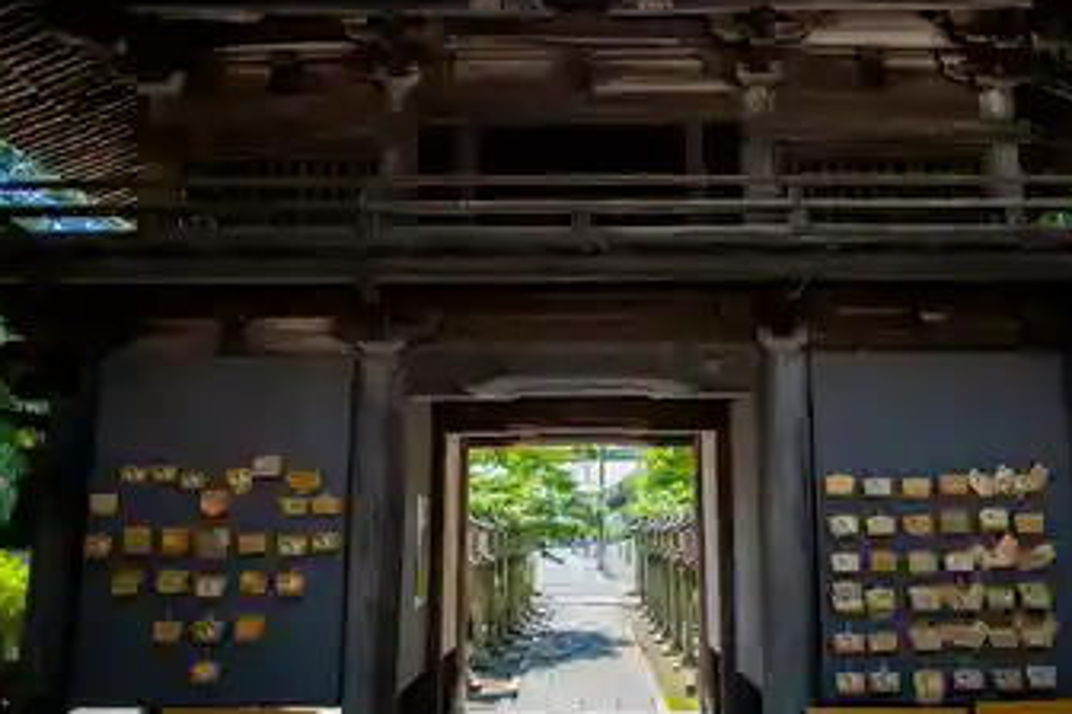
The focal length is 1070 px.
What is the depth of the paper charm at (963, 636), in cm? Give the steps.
Endpoints: (941, 638), (987, 632)
True span ~ 33.4 cm
Span in the image = sqrt((987 - 941)**2 + (638 - 632)**2) = 46 px
Distance from the camera = focal length * true span / span in the image = 1070 * 33.4 / 46 = 776.9 cm
